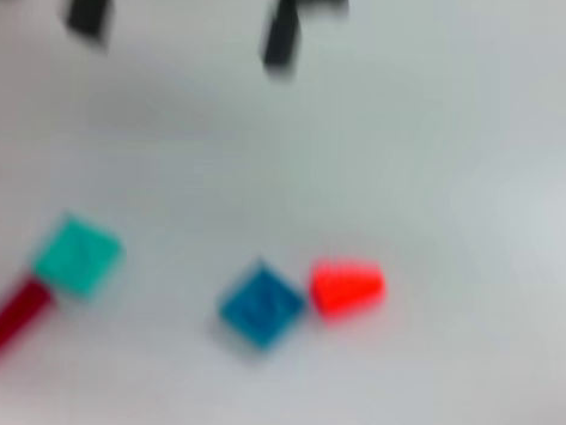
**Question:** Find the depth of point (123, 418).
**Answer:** 12.3 in

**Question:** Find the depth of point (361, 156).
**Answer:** 15.4 in

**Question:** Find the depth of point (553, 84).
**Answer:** 16.8 in

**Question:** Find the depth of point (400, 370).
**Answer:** 13.2 in

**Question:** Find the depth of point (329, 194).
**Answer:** 14.8 in

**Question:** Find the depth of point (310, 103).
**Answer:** 16.0 in

